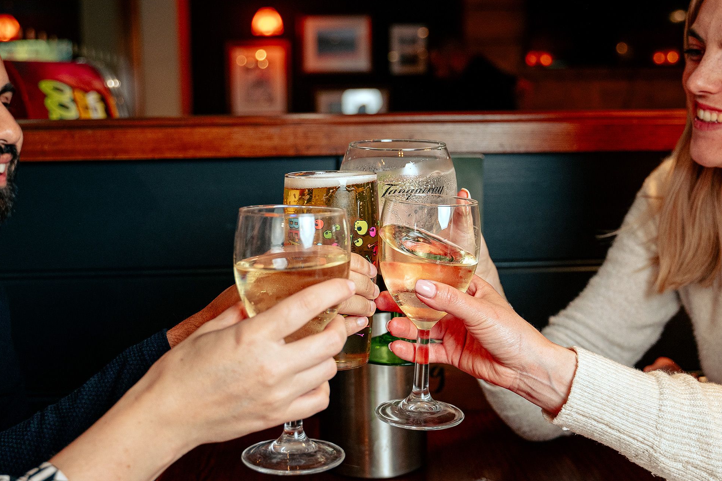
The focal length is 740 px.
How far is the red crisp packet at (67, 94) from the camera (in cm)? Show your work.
Opposite edges: (10, 102), (116, 104)
Physical size ≈ 29.4 cm
Size in pixels = √((116 − 10)² + (104 − 102)²) = 106 px
Distance = focal length × physical size ÷ size in pixels = 740 × 29.4 ÷ 106 = 205.2 cm
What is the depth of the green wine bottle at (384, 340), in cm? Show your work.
Opposite edges: (389, 312), (389, 365)
Physical size ≈ 7.2 cm
Size in pixels = 365 − 312 = 53 px
Distance = focal length × physical size ÷ size in pixels = 740 × 7.2 ÷ 53 = 100.5 cm
